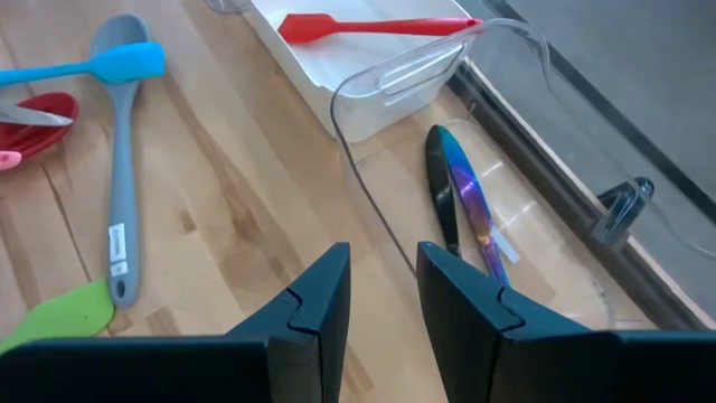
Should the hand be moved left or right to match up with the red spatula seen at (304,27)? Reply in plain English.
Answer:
Relative to the gripper, the red spatula seen at (304,27) is on the left.
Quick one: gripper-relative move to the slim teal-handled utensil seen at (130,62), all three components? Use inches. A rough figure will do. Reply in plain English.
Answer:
Relative to the gripper's fingertips, the slim teal-handled utensil seen at (130,62) is positioned 8in to the left, 2in up and 10in forward.
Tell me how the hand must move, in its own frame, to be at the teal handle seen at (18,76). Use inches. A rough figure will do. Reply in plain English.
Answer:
The arm brings its fingertips to the teal handle seen at (18,76) by translating the gripper 12in to the left, 2in up and 10in forward.
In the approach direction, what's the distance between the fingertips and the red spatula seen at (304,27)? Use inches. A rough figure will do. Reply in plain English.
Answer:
Depth-wise, along the approach, the red spatula seen at (304,27) lies in front of the fingers by 12in.
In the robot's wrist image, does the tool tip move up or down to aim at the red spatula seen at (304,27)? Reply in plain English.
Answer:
To face the red spatula seen at (304,27) head-on, the arm should shift in its camera frame up.
